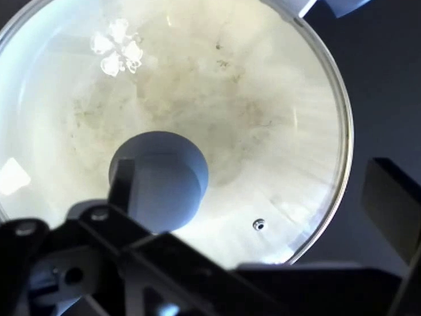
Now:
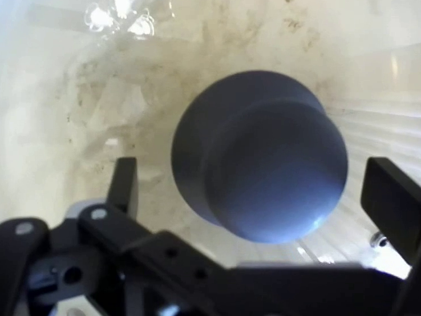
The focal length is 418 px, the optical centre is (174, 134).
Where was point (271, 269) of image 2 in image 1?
on the gripper
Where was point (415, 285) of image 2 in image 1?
on the gripper
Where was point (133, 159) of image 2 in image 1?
on the gripper
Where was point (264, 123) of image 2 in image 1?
[148, 169]
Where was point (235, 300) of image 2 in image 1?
on the gripper
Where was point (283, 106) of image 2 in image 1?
[161, 159]
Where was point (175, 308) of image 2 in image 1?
on the gripper
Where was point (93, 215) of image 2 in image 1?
on the gripper
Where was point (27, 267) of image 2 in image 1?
on the gripper
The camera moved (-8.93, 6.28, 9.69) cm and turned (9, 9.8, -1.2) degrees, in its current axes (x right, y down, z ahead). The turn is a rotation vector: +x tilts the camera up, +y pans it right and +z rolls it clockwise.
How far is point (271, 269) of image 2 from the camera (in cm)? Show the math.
Match in image 1: it moves with the camera, so can't triangulate
Depth by eye: about 9.8 cm
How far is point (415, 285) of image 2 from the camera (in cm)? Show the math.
Match in image 1: it moves with the camera, so can't triangulate
Depth by eye: about 8.0 cm
